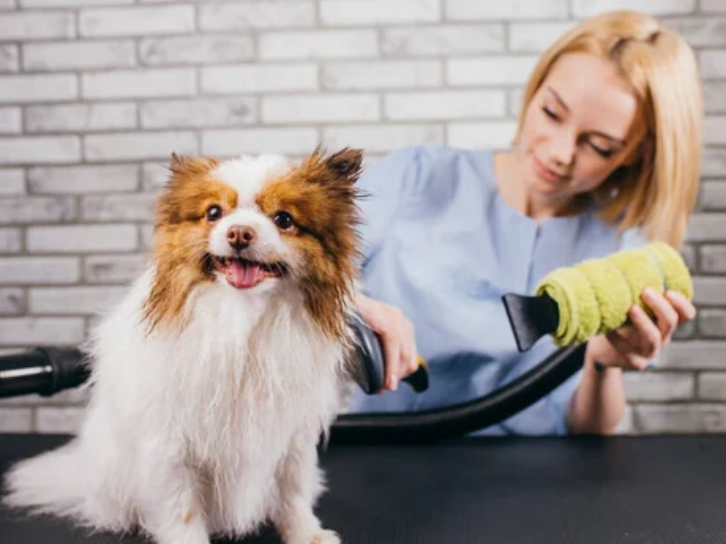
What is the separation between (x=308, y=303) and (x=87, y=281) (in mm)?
1267

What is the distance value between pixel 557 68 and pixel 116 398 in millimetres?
1039

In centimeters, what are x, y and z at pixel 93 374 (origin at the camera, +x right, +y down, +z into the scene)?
(-33, 13, 100)

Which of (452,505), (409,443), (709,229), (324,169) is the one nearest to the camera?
(324,169)

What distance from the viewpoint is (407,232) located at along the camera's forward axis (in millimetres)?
1691

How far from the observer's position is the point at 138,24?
6.06 feet

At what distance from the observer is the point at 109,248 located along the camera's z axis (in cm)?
192

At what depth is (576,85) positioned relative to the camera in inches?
57.4

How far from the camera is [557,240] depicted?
1.67 meters

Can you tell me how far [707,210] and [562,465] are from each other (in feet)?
2.75

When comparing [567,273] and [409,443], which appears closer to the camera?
[567,273]

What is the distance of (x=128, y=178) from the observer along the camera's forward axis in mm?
1893

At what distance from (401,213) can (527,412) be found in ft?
1.69

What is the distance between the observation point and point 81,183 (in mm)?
1901

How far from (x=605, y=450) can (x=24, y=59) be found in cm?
155

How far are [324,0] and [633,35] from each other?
70 cm

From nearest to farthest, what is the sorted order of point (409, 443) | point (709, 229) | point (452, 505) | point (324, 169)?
point (324, 169)
point (452, 505)
point (409, 443)
point (709, 229)

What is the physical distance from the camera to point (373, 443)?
57.6 inches

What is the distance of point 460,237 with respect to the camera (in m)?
1.69

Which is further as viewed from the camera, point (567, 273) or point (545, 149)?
point (545, 149)

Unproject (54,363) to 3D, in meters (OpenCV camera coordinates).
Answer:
(-0.47, 0.14, 1.24)

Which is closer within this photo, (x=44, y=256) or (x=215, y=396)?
(x=215, y=396)

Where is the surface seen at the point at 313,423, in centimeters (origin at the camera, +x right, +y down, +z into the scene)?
(-6, 17, 92)
